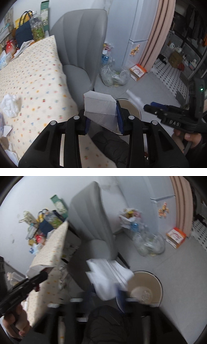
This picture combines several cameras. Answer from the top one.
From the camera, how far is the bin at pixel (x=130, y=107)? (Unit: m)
0.532 meters
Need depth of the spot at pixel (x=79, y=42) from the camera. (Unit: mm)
492 millimeters
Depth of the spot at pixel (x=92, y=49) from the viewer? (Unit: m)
0.424 meters
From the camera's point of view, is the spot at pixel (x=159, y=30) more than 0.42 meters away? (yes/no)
yes
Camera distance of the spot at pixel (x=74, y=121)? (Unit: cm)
6.9 centimeters
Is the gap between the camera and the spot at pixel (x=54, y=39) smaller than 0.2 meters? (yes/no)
no
